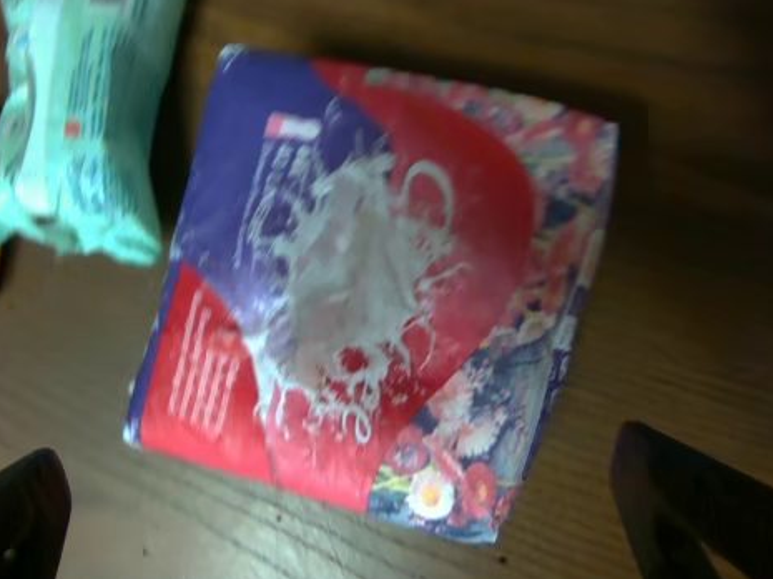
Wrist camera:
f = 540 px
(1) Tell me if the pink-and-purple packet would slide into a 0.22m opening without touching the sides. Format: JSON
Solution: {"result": true}
